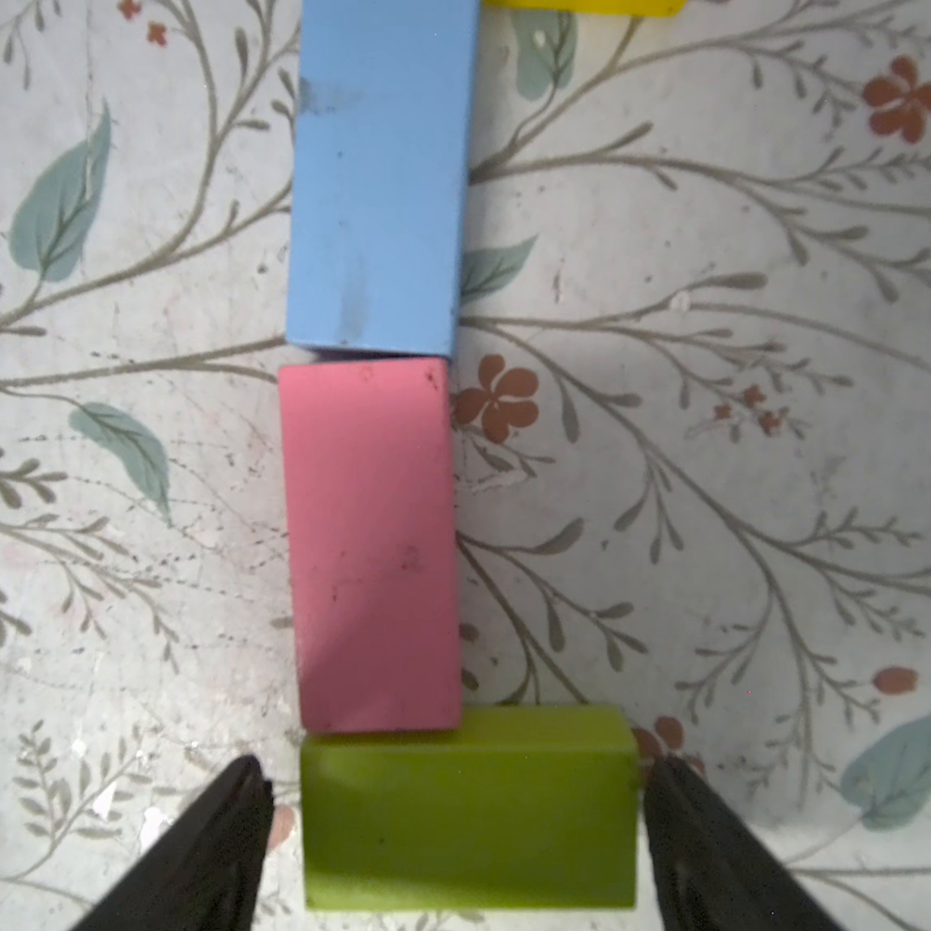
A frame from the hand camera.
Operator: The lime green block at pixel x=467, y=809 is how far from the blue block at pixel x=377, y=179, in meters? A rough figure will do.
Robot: 0.10 meters
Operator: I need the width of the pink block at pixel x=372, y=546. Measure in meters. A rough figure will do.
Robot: 0.03 meters
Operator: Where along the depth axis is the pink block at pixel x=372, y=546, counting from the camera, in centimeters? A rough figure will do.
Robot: 9 centimeters
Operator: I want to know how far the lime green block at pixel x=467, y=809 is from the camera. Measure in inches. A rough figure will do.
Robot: 4 inches
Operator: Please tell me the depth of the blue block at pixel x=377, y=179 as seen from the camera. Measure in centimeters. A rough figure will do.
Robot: 9 centimeters
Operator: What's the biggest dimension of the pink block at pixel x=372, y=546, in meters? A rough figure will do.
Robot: 0.06 meters
